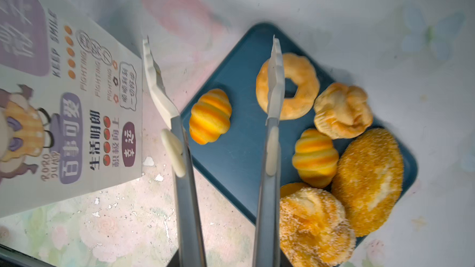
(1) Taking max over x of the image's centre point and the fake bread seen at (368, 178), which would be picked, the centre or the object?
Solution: The object.
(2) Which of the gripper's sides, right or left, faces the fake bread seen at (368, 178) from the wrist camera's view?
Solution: Right.
